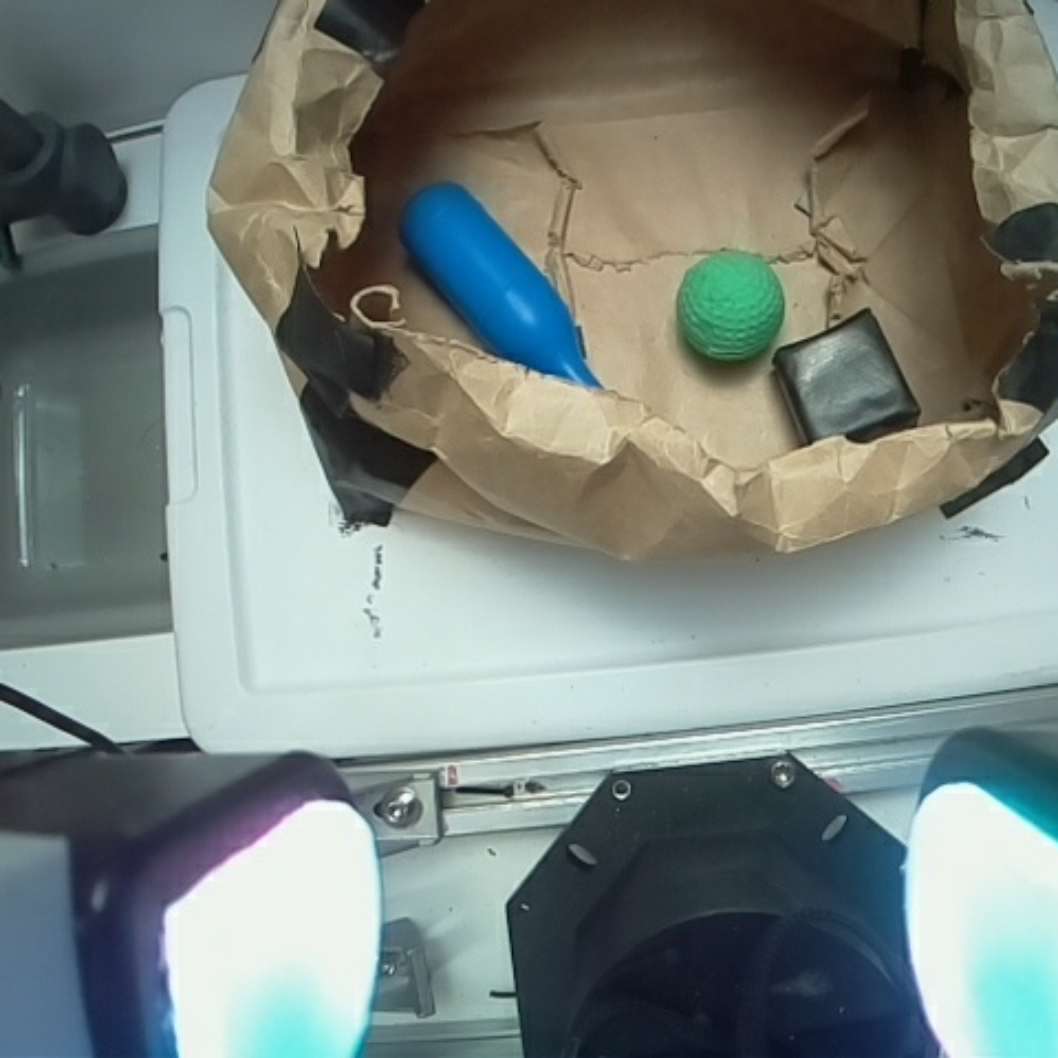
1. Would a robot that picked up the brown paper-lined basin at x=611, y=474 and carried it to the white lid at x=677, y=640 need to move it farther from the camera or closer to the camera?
farther
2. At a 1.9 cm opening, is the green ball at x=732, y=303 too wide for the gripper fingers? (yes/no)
yes
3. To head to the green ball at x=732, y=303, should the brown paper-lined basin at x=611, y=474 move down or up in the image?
up
